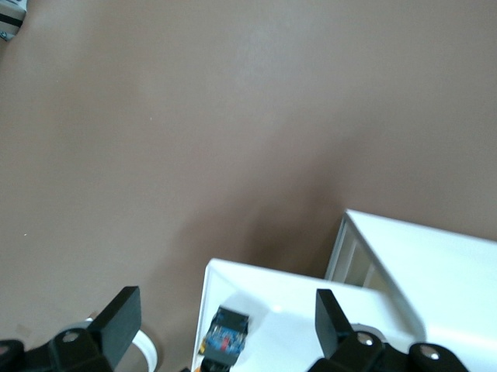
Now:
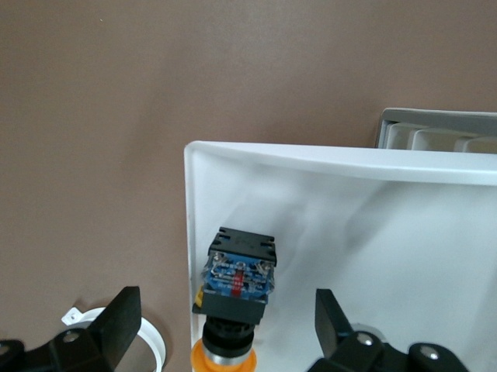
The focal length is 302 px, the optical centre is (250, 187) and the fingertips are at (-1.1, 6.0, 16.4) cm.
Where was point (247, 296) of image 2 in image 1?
[229, 351]
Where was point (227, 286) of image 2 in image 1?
[219, 343]
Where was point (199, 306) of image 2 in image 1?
[202, 352]
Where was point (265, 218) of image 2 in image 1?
[245, 304]
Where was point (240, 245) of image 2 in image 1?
[229, 322]
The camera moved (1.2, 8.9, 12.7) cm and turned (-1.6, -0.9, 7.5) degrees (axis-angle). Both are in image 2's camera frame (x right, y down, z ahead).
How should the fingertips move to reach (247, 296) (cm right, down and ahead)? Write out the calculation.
In image 1: (229, 351)
Lens distortion: too large to triangulate
Estimated depth ≈ 14.3 cm
Right of the camera = (x − centre x) × depth ÷ focal length = (247 − 250) × 14.3 ÷ 302 = -0.1 cm
Down from the camera = (y − centre y) × depth ÷ focal length = (296 − 187) × 14.3 ÷ 302 = 5.2 cm
From the fingertips = (right, down, depth) − fingertips = (-0.1, 5.2, 14.3) − (-1.1, 6.0, 16.4) = (1.0, -0.8, -2.1) cm
Between the fingers? yes
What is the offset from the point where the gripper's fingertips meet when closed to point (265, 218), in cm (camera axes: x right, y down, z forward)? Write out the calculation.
In image 1: (245, 304)
Lens distortion: small
Without the rotation = (245, 304) rotated by (1.6, 0.9, -7.5) degrees = (264, 294)
Shift in y = 294 − 218 = 76 px
Pixels from centre = 294 − 187 = 107 px
Depth = (focal length × move down − pixels from centre × move ahead) ÷ shift = (302 × 8.9 − 107 × 12.7) ÷ 76 = (2687.8 − 1358.9) ÷ 76 = 1328.9 ÷ 76 = 17.5 cm
Right of the camera = (x − centre x) × depth ÷ focal length = (265 − 250) × 17.5 ÷ 302 = 0.9 cm
Down from the camera = (y − centre y) × depth ÷ focal length = (218 − 187) × 17.5 ÷ 302 = 1.8 cm
From the fingertips = (right, down, depth) − fingertips = (0.9, 1.8, 17.5) − (-1.1, 6.0, 16.4) = (2.0, -4.2, 1.1) cm
Between the fingers? no
